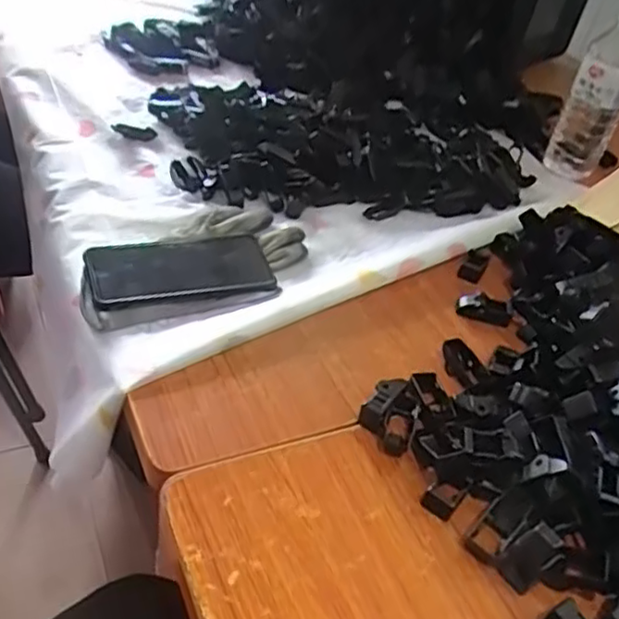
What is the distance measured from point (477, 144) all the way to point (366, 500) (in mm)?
553

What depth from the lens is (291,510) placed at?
44.9cm

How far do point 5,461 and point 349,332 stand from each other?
762mm

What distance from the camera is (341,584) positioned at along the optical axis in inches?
16.34

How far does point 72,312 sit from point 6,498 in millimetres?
677

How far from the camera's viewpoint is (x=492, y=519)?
45.5 centimetres

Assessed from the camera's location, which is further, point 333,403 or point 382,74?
point 382,74

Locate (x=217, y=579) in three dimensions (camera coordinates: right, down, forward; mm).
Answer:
(-56, 165, 407)

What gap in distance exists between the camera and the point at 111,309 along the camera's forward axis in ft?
1.80

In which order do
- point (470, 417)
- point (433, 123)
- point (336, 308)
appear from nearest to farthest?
point (470, 417)
point (336, 308)
point (433, 123)

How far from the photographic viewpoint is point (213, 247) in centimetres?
62.2

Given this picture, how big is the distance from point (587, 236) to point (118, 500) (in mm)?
840

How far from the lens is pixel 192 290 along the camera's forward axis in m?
0.58

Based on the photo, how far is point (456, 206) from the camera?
76.6 centimetres

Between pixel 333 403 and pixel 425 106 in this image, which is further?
pixel 425 106

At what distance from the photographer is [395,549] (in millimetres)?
440

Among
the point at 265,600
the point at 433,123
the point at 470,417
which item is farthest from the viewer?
the point at 433,123

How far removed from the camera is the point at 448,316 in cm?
63.8

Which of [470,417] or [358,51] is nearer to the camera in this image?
[470,417]

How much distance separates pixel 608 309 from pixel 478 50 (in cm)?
56.7

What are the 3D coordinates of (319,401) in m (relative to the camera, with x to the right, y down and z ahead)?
(0.008, 0.071, 0.521)

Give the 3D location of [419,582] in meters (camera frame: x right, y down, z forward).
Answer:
(0.070, 0.173, 0.426)

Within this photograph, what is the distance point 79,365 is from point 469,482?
324mm
